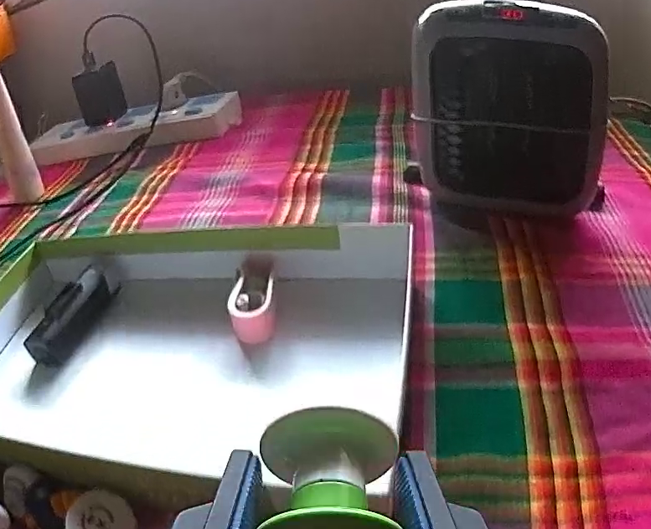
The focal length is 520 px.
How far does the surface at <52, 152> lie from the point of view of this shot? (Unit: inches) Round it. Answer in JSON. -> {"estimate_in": 21}
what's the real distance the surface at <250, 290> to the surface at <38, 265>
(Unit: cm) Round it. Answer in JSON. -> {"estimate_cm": 16}
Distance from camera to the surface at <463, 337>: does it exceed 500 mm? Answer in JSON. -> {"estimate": false}
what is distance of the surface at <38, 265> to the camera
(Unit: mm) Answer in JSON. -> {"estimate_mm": 302}
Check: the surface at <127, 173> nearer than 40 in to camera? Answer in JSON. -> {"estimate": true}
